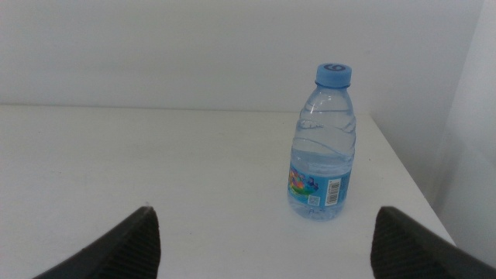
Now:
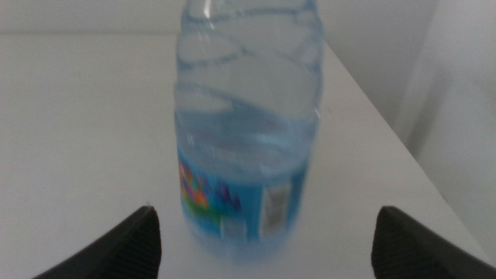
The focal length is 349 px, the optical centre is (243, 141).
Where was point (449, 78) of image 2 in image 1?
[463, 145]
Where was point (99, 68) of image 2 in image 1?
[228, 128]
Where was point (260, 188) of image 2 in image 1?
[327, 180]
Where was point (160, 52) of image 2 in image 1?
[262, 120]
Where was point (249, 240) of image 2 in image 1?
[320, 205]
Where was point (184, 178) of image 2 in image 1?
[293, 176]
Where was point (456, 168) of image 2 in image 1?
[470, 210]
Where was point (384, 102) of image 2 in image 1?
[420, 162]
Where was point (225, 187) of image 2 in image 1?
[312, 179]
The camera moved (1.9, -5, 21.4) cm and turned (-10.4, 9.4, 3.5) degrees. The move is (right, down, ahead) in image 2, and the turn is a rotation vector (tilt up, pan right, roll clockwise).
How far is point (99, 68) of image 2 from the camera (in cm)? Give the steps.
In image 1: (228, 128)
Lens distortion: small
Corrected for the turn = (228, 128) rotated by (10.4, -9.4, -3.5) degrees = (166, 65)
Shift in x = 166 - 99 = 67 px
Pixels from centre = 166 - 243 = -77 px
Depth = (focal length * move right - pixels from centre * move ahead) / shift = (349 * 1.9 - (-77) * 21.4) / 67 = (663.1 - (-1647.8)) / 67 = 2310.9 / 67 = 34.5 cm
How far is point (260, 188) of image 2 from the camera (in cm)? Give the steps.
In image 1: (327, 180)
Lens distortion: small
Corrected for the turn = (327, 180) rotated by (10.4, -9.4, -3.5) degrees = (268, 113)
Shift in y = 113 - 188 = -75 px
Pixels from centre = 113 - 141 = -28 px
Depth = (focal length * move down - pixels from centre * move ahead) / shift = (349 * (-5) - (-28) * 21.4) / (-75) = (-1745 - (-599.2)) / (-75) = -1145.8 / (-75) = 15.3 cm
